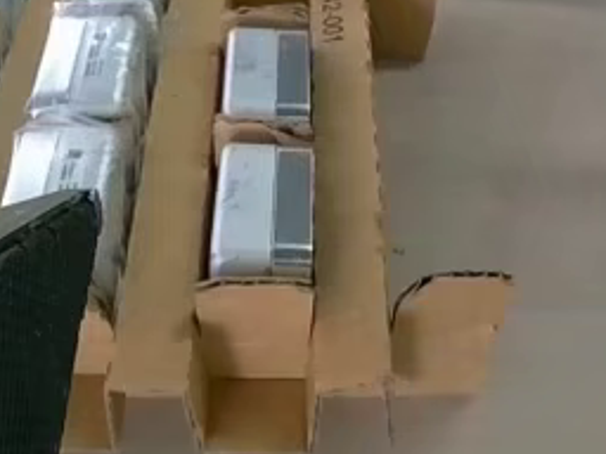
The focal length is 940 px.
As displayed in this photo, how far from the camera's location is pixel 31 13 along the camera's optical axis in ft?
0.935

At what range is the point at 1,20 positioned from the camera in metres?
0.273

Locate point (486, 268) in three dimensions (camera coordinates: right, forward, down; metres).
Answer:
(0.051, 0.256, 0.011)

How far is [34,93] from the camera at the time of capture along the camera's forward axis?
0.793 ft

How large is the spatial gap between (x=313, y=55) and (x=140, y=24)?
50mm

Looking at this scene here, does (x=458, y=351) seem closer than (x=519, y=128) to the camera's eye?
Yes

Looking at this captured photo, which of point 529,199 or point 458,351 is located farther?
point 529,199

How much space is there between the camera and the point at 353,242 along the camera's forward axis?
0.720 ft

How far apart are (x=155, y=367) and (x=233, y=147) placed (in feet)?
0.186

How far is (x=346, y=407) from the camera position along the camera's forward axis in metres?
0.230

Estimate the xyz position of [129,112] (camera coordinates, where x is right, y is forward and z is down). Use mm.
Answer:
(-44, 240, -30)

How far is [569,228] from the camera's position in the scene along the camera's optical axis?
0.264m

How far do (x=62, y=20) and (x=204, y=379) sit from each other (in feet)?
0.363

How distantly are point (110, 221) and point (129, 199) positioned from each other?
0.014 m

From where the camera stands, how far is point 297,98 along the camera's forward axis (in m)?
0.236

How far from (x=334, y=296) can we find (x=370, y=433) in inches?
1.44

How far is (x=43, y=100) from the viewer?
239 millimetres

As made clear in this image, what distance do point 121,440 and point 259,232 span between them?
61mm

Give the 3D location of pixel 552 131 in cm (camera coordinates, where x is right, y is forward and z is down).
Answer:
(7.9, 29.0, -3.0)

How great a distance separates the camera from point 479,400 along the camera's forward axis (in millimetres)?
229

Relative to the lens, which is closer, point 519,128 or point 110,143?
point 110,143
